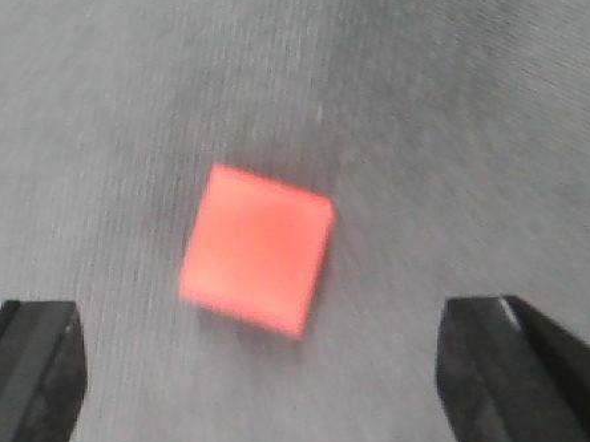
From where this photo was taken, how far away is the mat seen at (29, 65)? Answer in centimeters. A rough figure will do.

21

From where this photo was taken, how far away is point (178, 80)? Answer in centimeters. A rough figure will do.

21

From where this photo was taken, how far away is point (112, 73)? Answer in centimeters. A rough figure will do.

21

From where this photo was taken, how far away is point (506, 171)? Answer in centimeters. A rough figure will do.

21

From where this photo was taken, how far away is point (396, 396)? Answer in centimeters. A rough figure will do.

21

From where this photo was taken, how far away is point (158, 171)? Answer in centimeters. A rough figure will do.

21

